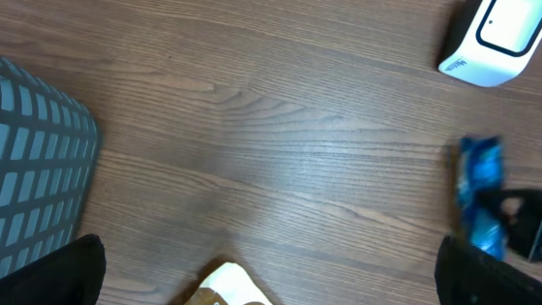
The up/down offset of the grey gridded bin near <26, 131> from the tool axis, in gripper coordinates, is 3 cm down.
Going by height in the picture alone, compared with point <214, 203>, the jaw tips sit lower.
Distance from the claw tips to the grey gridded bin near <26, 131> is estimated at 24 cm.
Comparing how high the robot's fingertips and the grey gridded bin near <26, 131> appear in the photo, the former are lower.
